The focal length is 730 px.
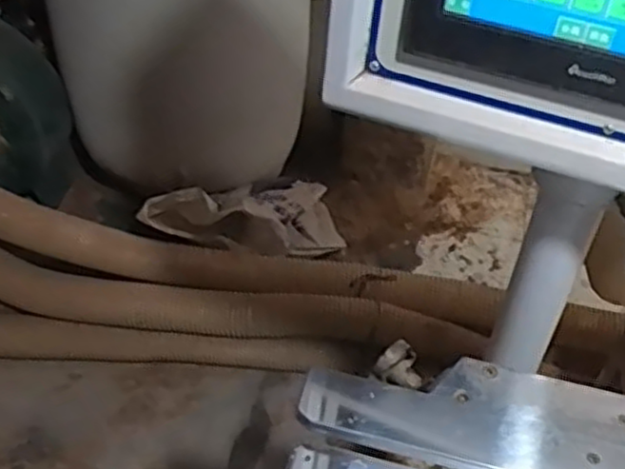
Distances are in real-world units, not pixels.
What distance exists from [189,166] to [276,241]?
0.318 meters

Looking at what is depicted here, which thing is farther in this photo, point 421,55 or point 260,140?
point 260,140

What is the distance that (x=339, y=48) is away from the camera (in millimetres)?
570

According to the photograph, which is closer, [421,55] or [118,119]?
[421,55]

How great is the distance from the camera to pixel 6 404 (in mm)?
1774

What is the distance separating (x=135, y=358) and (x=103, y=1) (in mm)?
816

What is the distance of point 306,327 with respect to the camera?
1714 millimetres

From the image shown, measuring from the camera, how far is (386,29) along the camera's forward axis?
1.814ft

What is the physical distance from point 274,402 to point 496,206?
3.103ft

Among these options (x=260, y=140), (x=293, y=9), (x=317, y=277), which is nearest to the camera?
(x=293, y=9)

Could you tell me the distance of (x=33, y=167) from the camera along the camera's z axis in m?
1.899

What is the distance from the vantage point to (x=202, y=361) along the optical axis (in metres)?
1.772

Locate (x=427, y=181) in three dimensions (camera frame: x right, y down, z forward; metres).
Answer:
(0.354, -0.163, 2.256)

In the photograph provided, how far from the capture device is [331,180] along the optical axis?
2164 mm

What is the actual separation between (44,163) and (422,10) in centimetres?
156.6

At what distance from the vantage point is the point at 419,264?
2.065 m

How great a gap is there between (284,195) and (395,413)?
4.255ft

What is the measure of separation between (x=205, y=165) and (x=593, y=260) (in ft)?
3.540

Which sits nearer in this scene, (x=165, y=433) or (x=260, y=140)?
(x=165, y=433)

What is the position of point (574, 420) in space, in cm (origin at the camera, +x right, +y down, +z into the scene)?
(22.8, 16.3, 63.3)

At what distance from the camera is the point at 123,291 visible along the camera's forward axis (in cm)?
171.3

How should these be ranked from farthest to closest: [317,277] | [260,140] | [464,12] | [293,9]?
[260,140]
[317,277]
[293,9]
[464,12]

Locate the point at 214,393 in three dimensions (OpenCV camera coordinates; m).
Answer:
(-0.233, 0.377, 1.736)
